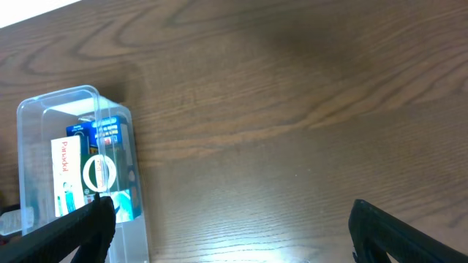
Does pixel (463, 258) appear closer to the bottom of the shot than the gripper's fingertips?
Yes
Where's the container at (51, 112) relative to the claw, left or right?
Left
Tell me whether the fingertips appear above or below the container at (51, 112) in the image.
Below
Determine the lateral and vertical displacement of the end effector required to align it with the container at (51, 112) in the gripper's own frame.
Left by 11.5 inches, down by 2.3 inches
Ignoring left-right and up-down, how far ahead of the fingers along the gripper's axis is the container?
~11.1 inches
